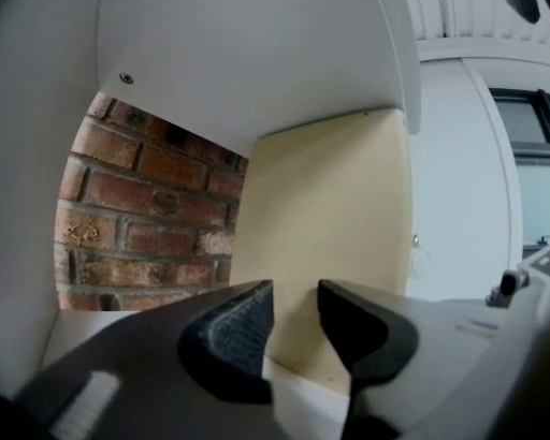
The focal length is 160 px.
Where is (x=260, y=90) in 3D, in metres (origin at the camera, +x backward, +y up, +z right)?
(-0.104, 0.100, -0.014)

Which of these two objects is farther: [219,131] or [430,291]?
[430,291]

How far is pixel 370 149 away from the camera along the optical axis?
10.1 cm

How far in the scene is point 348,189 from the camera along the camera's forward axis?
10.6cm

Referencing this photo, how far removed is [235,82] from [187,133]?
0.20m

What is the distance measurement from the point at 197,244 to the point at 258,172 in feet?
0.67

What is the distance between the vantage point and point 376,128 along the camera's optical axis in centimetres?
9.4

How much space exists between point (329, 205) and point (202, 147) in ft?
0.87

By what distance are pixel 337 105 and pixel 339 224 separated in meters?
0.10

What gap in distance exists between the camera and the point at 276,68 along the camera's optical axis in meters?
0.08

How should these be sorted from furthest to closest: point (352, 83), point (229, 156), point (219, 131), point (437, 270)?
1. point (437, 270)
2. point (229, 156)
3. point (219, 131)
4. point (352, 83)

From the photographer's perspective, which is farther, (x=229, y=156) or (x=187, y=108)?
(x=229, y=156)

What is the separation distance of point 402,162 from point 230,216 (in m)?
0.31

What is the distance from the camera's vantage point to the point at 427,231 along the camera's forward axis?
52.7cm

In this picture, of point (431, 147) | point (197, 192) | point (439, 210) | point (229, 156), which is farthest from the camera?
point (431, 147)

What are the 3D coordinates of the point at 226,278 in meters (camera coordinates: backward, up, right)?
(-0.340, -0.126, -0.105)

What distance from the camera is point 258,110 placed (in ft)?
0.42

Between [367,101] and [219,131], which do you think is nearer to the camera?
[367,101]

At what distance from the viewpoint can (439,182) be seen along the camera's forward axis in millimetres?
558

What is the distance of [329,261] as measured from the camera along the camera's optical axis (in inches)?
4.27

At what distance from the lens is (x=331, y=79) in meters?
0.08

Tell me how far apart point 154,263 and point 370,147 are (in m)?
0.33

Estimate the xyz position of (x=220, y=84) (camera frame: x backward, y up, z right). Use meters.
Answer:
(-0.100, 0.105, -0.046)
